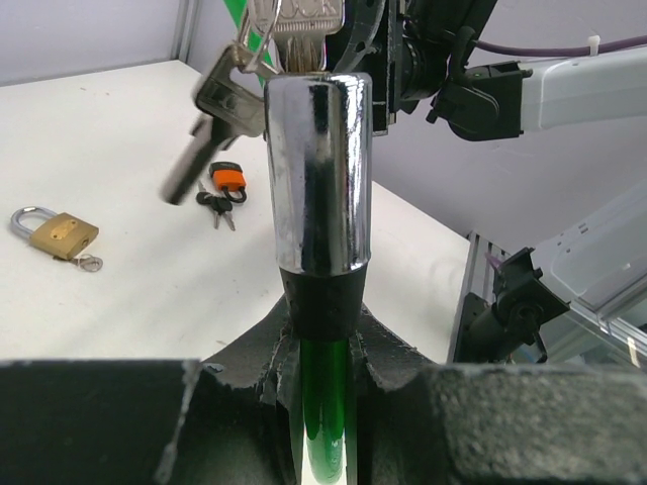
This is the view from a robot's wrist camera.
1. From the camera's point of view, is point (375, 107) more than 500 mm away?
nope
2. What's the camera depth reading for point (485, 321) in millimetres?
Around 517 mm.
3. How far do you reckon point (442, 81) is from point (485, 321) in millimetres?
Just about 310 mm.
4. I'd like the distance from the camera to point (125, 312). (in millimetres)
Looks like 377 mm.
